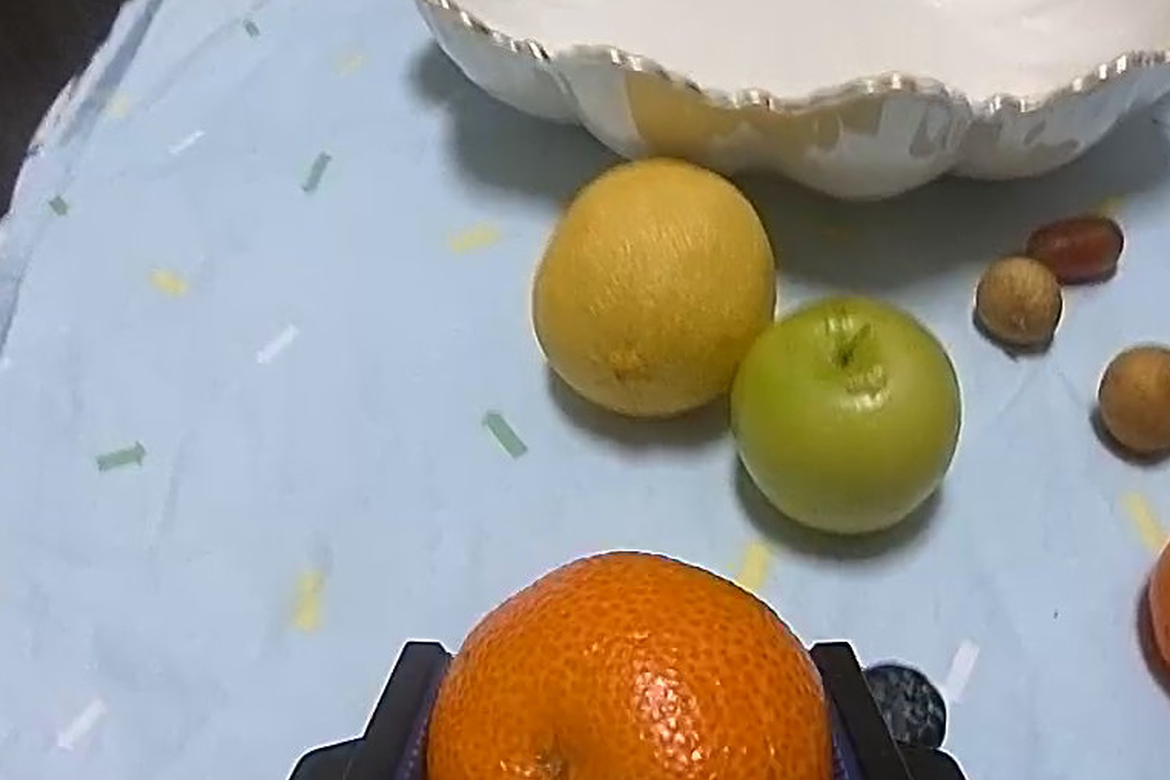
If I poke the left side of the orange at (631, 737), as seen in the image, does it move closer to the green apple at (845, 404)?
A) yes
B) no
A

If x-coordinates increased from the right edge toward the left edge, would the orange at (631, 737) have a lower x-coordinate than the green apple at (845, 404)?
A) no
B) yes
A

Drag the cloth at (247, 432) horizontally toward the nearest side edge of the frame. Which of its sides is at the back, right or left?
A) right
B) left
A

